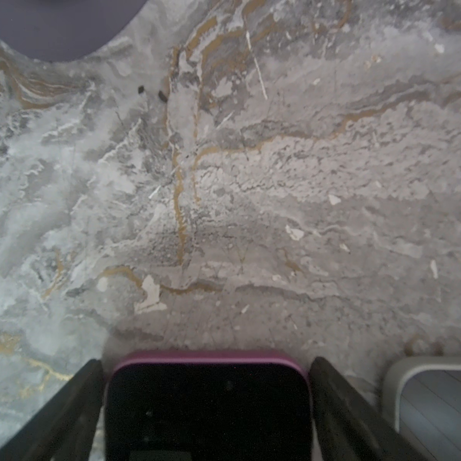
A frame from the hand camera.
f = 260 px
Prompt: Operator question: how far should I jog the arm left/right and up/down to center on the purple-edged phone, in cm?
Response: 0.4 cm to the left, 0.3 cm down

Prompt: How far away from the viewer does the purple-edged phone sit, in cm?
Response: 8.7 cm

